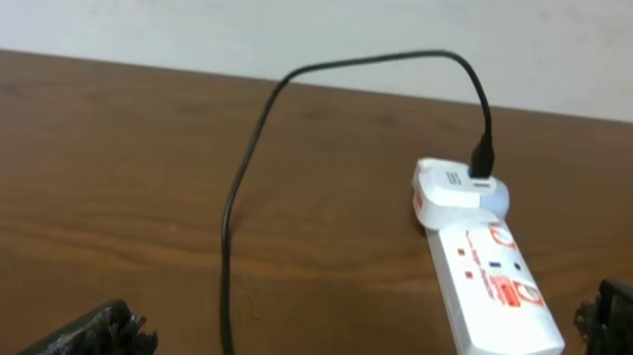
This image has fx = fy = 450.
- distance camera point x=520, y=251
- 368 millimeters
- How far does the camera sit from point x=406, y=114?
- 560 millimeters
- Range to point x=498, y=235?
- 341 millimeters
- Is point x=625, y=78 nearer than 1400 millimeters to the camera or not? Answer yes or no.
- yes
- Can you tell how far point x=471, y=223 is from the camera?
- 336 millimeters
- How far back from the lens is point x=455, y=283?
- 299 millimeters
